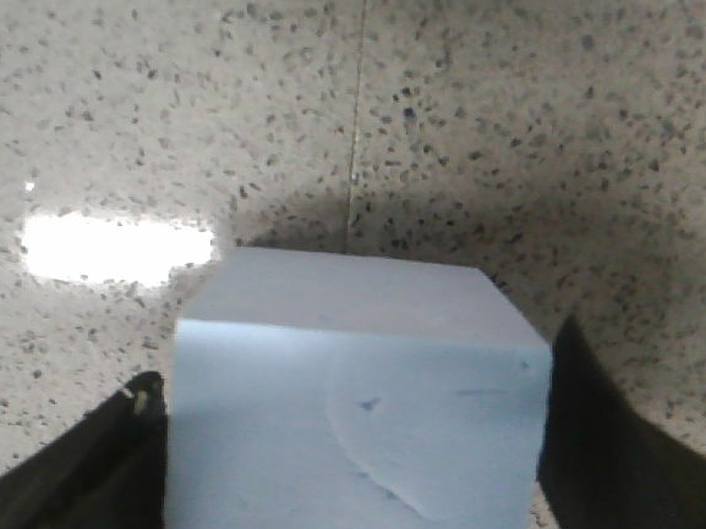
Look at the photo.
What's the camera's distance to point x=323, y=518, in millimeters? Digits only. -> 101
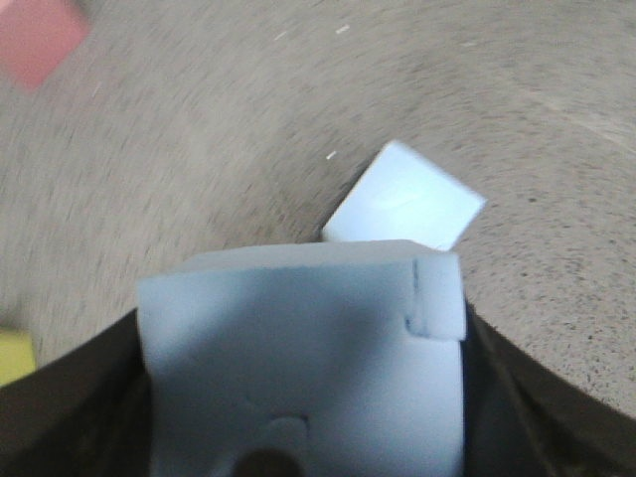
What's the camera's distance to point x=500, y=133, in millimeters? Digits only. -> 320
